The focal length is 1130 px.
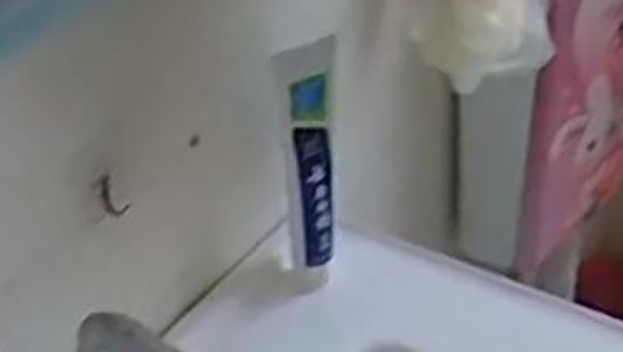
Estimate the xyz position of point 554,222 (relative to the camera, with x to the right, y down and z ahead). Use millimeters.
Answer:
(276, 53, 1283)

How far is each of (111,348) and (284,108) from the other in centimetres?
22.3

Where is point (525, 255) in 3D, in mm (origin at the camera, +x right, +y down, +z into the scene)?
(243, 91, 1288)

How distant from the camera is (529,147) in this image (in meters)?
1.118

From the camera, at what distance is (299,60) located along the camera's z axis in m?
0.766

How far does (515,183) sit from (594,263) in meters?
0.417

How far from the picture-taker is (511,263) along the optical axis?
128.3 cm

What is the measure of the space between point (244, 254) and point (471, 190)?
405 millimetres

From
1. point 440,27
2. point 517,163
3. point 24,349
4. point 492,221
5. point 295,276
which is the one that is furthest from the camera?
point 492,221

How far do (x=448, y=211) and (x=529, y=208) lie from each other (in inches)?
3.45

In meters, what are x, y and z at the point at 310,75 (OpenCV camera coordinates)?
(-0.001, -0.069, 0.782)

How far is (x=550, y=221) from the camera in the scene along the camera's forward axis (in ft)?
4.165

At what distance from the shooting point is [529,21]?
31.88 inches

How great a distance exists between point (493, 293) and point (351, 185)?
31.8 cm

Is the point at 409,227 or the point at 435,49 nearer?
the point at 435,49

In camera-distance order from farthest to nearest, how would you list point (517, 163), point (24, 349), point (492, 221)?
point (492, 221)
point (517, 163)
point (24, 349)

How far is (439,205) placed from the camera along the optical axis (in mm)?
1226

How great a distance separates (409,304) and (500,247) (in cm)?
34.4

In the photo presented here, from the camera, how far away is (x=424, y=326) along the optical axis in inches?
37.99

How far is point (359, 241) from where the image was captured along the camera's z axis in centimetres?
93.9

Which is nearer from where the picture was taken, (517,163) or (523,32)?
(523,32)

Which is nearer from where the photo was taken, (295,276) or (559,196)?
(295,276)

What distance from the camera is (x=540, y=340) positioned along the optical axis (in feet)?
2.977
